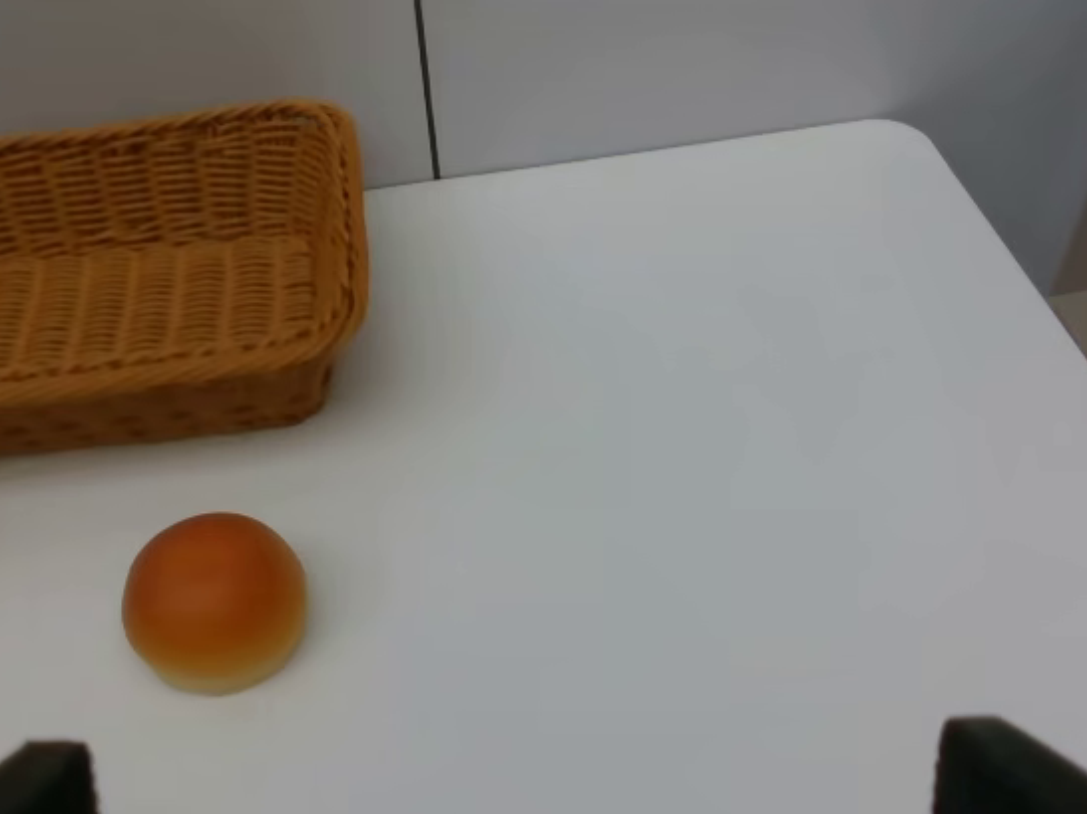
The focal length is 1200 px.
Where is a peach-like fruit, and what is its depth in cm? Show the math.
Pixel: (214, 600)
Edge pixels: (122, 603), (307, 603)
Span in the image = 307 - 122 = 185 px
Actual span ~ 6.6 cm
Distance from the camera = focal length * actual span / span in the image = 1200 * 6.6 / 185 = 42.8 cm
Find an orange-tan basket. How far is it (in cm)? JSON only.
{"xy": [78, 279], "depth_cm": 61.4}
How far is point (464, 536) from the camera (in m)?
0.49
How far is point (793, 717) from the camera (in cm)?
42.1
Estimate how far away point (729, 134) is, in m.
0.66
